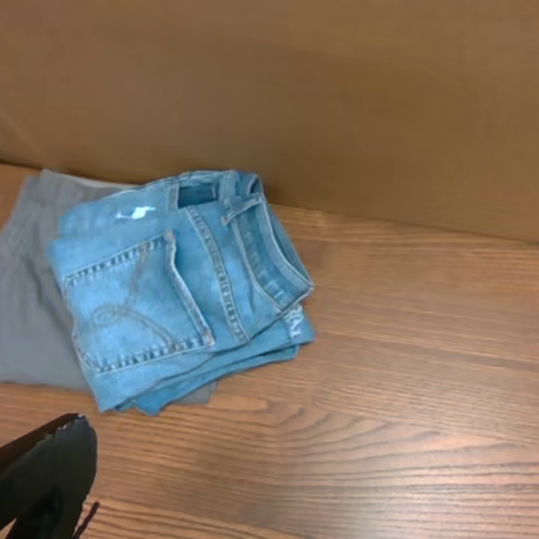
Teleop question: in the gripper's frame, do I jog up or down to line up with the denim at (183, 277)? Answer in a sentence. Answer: Move the gripper down.
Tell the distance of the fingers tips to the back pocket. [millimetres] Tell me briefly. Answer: 434 millimetres.
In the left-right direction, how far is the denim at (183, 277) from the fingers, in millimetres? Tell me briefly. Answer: Looks like 151 millimetres left.
